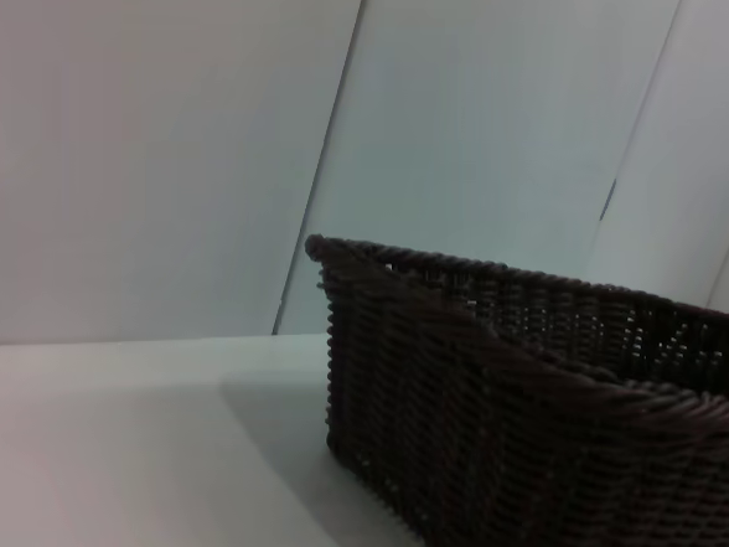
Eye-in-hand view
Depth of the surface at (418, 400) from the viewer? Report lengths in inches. 14.7 in.
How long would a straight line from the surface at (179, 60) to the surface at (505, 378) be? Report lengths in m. Close to 0.285 m.
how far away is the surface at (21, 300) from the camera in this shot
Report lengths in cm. Maybe 46.5 cm.
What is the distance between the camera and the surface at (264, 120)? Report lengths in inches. Depth: 20.1 in.
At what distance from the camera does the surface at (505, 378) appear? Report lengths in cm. It's about 31.3 cm away.
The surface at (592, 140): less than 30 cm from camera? no
